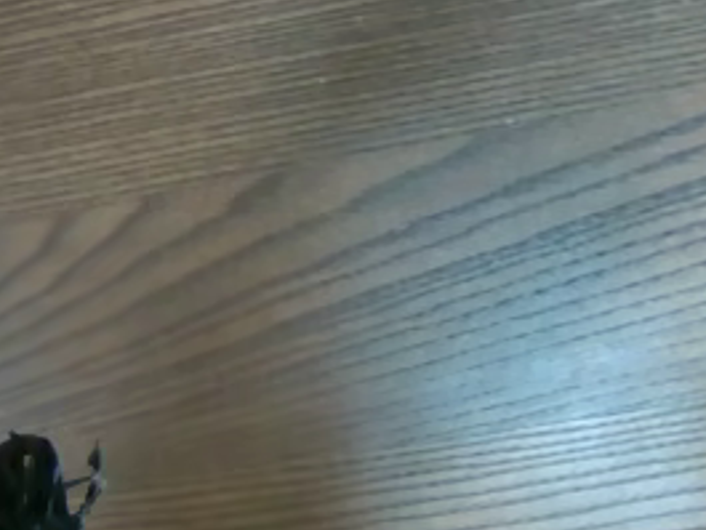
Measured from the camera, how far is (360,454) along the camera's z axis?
356 mm

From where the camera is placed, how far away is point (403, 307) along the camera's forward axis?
32.2 centimetres

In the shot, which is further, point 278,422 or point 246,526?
point 246,526

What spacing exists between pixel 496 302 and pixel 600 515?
0.106m

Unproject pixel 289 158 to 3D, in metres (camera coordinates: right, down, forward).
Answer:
(-0.021, -0.037, 0.304)

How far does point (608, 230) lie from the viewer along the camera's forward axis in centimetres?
29.3

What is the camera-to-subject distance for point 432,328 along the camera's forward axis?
1.063 ft

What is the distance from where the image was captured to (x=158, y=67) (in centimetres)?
29.8

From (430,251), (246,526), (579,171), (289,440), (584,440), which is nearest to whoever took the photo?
(579,171)

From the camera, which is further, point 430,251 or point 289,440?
point 289,440

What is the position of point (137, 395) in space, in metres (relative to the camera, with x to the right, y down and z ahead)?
(-0.082, 0.050, 0.361)

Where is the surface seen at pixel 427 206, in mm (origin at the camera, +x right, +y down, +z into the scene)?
(27, -21, 302)

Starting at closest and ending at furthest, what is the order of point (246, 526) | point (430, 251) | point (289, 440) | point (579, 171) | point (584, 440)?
1. point (579, 171)
2. point (430, 251)
3. point (584, 440)
4. point (289, 440)
5. point (246, 526)

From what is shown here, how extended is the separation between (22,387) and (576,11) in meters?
0.258

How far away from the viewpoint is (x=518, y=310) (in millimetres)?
314

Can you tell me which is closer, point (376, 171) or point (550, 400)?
point (376, 171)

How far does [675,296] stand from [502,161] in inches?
3.19

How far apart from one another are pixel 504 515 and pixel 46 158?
0.727 ft

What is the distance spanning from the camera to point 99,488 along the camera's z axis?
38.6 cm

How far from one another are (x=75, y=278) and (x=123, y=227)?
0.030 metres

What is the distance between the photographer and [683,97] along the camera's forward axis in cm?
26.8

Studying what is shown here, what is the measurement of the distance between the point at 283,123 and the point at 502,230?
0.084 m

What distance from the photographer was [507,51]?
27.2 cm
